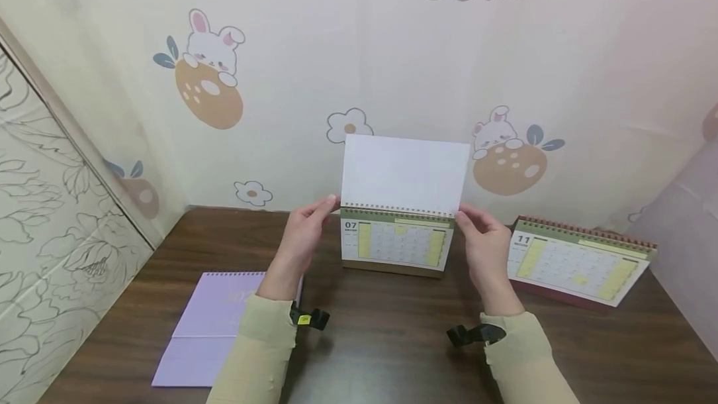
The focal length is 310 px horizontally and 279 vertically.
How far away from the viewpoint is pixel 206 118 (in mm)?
580

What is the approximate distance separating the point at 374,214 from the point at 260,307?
23.1 cm

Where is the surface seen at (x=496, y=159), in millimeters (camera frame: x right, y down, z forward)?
(263, -89, 581)

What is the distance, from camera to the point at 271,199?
71.0cm

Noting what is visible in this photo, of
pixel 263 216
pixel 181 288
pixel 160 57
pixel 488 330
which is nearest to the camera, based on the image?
pixel 488 330

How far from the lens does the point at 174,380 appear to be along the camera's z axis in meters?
0.45

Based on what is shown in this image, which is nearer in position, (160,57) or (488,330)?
(488,330)

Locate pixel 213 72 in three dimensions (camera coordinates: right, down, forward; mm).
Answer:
(-231, -226, 491)

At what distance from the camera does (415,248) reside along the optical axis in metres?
0.55

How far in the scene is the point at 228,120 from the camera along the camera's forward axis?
0.57 m

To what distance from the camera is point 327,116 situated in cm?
55.1

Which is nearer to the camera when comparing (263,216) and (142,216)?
(142,216)

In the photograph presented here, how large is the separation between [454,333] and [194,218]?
621mm

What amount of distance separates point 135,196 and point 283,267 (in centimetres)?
36.5

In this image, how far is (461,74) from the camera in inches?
19.50

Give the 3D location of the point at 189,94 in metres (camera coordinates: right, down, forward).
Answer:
(-0.297, -0.210, 0.546)

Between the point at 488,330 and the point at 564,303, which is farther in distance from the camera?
the point at 564,303

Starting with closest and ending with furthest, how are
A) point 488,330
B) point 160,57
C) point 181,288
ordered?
1. point 488,330
2. point 160,57
3. point 181,288

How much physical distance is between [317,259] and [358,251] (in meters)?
0.12

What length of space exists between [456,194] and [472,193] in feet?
0.67

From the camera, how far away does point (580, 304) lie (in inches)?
20.59

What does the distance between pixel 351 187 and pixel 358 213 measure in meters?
0.05

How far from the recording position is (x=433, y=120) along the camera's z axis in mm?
535
